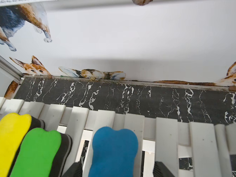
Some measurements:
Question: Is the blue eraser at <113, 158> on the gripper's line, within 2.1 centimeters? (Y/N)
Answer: Y

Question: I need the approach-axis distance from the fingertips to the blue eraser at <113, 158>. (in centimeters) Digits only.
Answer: 0.6

